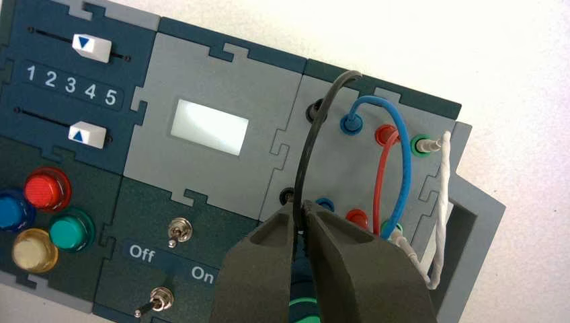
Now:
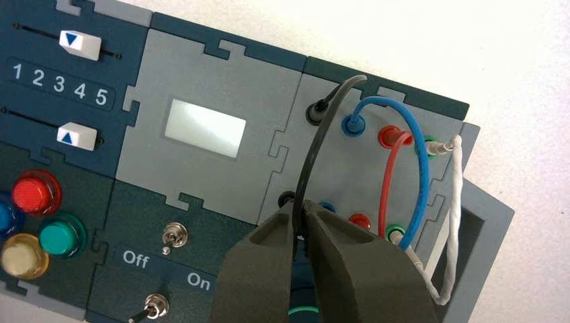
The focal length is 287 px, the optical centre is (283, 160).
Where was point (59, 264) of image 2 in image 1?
[68, 258]
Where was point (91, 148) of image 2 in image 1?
[100, 146]
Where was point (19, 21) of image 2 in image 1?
[34, 25]
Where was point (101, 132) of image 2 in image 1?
[110, 130]
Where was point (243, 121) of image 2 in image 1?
[246, 120]
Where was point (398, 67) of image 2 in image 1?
[395, 70]
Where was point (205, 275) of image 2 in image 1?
[208, 269]
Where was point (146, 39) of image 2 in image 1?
[154, 42]
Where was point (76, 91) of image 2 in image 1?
[87, 92]
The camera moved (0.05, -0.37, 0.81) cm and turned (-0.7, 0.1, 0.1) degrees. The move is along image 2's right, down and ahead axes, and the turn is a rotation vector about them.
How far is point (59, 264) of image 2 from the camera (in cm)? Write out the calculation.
Match in image 1: (68, 258)
Lens distortion: small
With the camera's turn undone = (68, 258) rotated by (0.7, -0.1, -0.1) degrees = (68, 255)
Disparity in x = 68 - 59 = 9 px, too small to triangulate
Estimated depth ~ 19.9 cm
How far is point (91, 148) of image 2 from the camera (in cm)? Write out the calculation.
Match in image 1: (100, 146)
Lens distortion: small
With the camera's turn undone = (100, 146) rotated by (0.7, -0.1, -0.1) degrees = (99, 143)
Disparity in x = 99 - 91 = 8 px, too small to triangulate
Estimated depth ~ 18.2 cm
